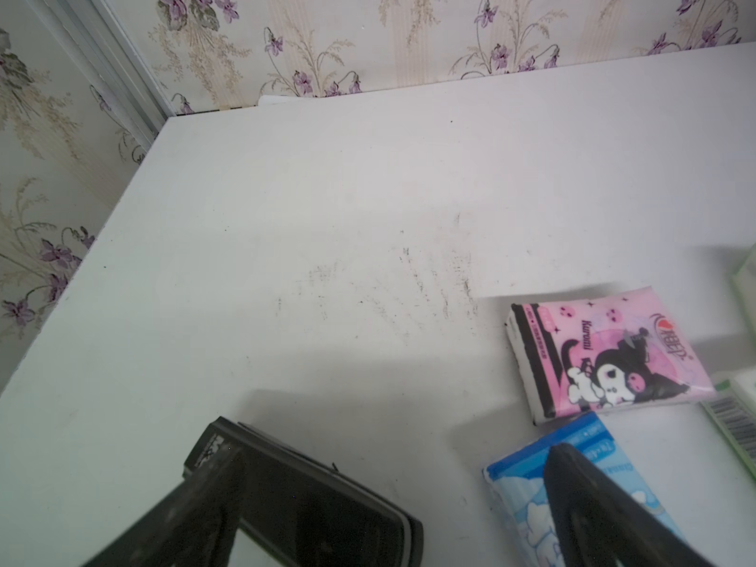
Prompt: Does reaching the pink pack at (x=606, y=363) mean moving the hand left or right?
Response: right

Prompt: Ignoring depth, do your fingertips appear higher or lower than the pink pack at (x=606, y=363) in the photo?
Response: lower

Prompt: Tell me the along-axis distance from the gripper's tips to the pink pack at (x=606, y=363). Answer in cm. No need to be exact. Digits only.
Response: 5

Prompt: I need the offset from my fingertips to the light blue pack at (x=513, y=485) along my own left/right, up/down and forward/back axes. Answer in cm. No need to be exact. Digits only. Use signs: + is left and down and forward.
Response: [-5, 4, 2]

